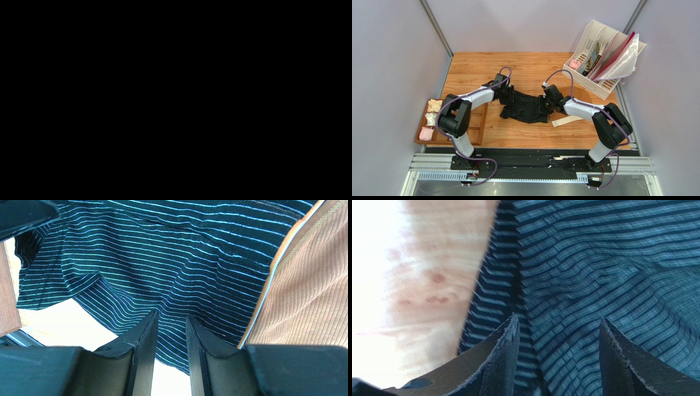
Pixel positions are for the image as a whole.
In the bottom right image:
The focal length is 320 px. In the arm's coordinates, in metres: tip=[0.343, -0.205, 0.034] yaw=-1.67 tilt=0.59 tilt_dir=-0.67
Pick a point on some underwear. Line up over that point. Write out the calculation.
Underwear: pixel (654, 252)
Spot straight below the gripper: (550, 313)
Gap right in the image ≈ 0.061 m
Gap up in the image ≈ 0.025 m
Image right, in the arm's axes = (cos(yaw), sin(yaw)) = (cos(-1.67), sin(-1.67)) = (-0.099, -0.995)
Image up, in the arm's axes = (-sin(yaw), cos(yaw)) = (0.995, -0.099)
Move = gap right × image right + gap up × image up = 0.061 × (-0.099, -0.995) + 0.025 × (0.995, -0.099) = (0.019, -0.063) m
New position = tip + move = (0.343, -0.205) + (0.019, -0.063) = (0.362, -0.268) m
Length of the move = √(0.019² + (-0.063)²) = 0.066 m
Already lined up (within 0.02 m)? 0.066 ≥ 0.02, so no
